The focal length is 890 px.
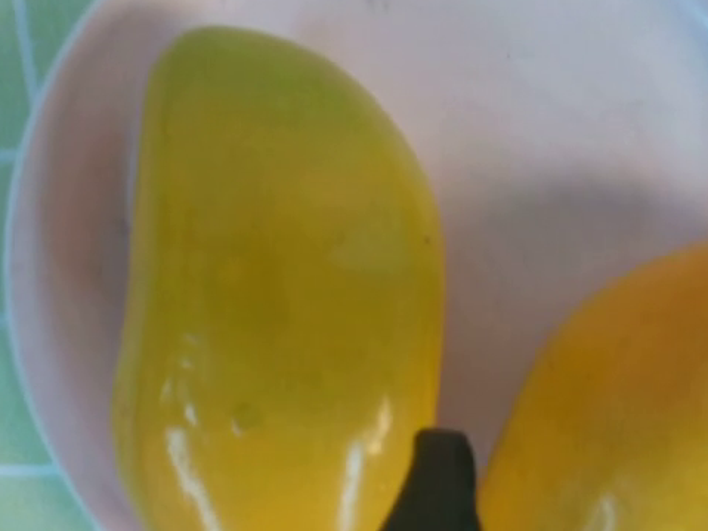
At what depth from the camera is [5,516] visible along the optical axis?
24.1cm

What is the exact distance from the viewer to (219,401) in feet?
0.527

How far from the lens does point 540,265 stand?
0.207m

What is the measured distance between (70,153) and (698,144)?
0.461 ft

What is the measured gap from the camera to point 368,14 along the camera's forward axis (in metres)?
0.203

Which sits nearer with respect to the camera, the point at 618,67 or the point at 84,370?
the point at 618,67

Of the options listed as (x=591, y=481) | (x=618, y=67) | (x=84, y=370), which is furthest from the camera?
(x=84, y=370)

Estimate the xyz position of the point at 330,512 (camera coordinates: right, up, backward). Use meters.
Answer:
(-0.004, -0.046, -0.165)

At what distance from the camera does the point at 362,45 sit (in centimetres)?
20.5

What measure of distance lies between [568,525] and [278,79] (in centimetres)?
9.4

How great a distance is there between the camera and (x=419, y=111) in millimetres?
205

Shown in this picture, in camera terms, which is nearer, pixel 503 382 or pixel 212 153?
pixel 212 153

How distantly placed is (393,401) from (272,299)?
0.029 meters

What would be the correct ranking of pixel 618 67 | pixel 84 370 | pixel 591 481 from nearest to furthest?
pixel 591 481 → pixel 618 67 → pixel 84 370

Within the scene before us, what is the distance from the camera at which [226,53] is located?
16.8cm

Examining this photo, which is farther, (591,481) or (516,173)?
(516,173)

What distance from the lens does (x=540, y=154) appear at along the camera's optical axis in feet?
0.666

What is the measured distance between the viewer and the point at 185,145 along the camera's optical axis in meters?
0.163

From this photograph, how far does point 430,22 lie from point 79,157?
8.6cm

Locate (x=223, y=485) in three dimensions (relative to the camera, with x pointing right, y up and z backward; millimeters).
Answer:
(-24, -41, -165)

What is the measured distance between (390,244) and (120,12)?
0.082 meters

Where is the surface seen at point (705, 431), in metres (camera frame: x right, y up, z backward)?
(0.056, -0.026, -0.140)

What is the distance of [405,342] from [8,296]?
0.326 ft
